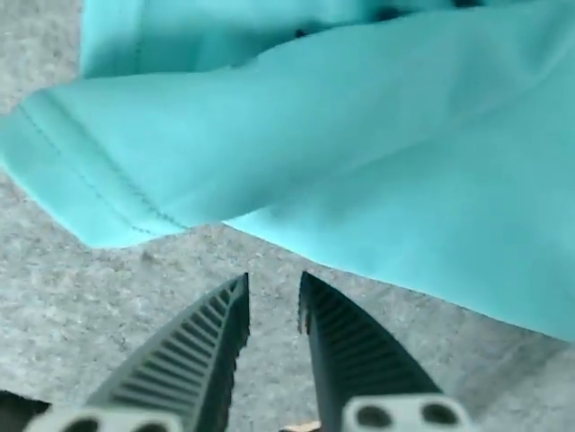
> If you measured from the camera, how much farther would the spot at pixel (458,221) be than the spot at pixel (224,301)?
Roughly 6.1 cm.
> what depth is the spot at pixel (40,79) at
Looks like 12.9 cm.
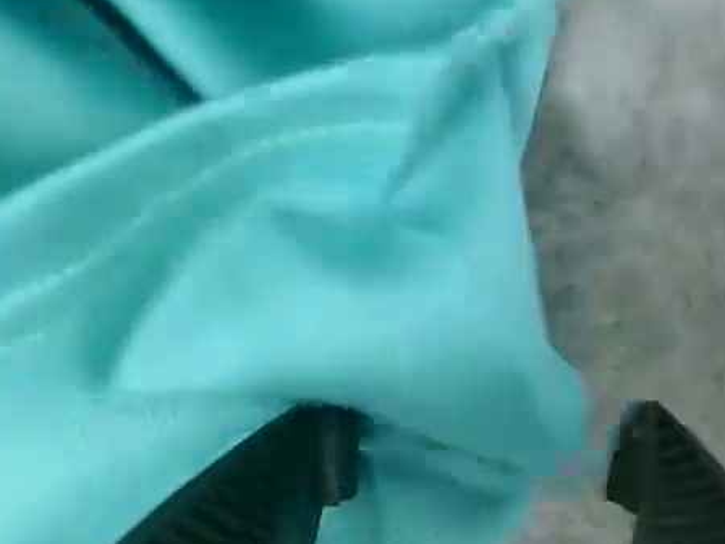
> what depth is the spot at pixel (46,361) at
Looks like 12.6 cm.
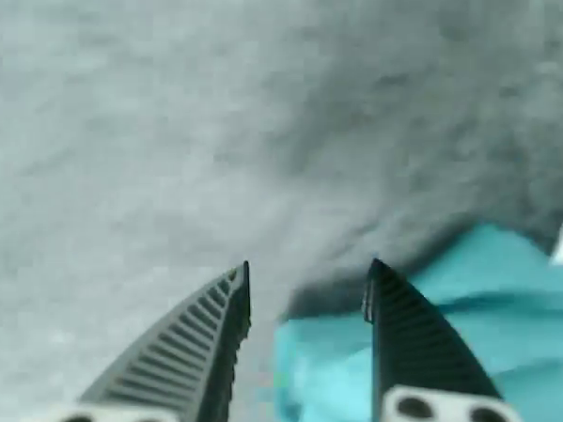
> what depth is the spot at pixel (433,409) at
Looks like 7.3 cm.
